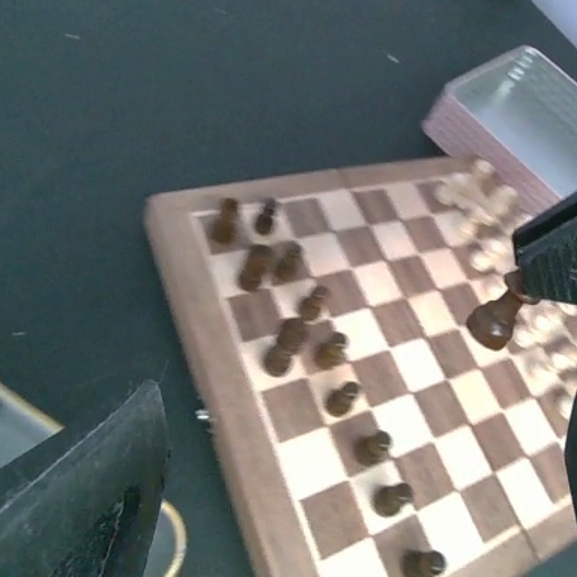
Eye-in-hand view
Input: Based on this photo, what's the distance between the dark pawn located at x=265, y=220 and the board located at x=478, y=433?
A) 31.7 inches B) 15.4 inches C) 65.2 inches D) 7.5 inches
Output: D
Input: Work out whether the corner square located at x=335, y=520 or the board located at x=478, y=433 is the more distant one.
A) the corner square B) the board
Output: B
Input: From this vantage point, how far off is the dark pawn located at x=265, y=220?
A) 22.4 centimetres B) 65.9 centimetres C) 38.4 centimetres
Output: C
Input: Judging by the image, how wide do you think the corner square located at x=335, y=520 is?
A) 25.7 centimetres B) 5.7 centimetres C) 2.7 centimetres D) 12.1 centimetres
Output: C
